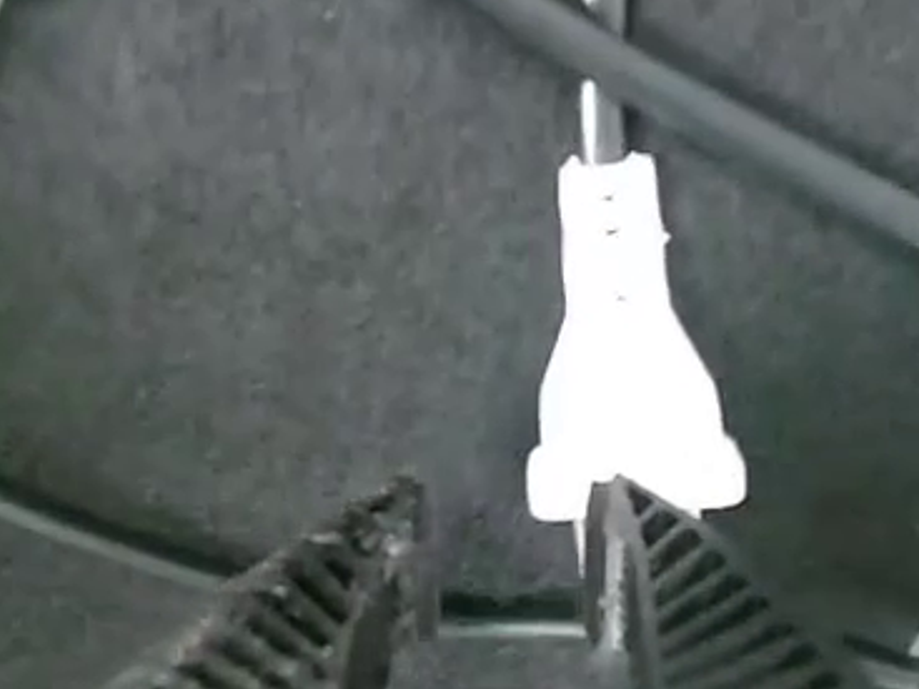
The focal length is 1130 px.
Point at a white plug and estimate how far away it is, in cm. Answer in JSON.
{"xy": [629, 404], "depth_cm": 12.5}
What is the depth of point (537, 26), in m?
0.111
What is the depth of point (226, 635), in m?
0.104
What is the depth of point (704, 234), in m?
0.120
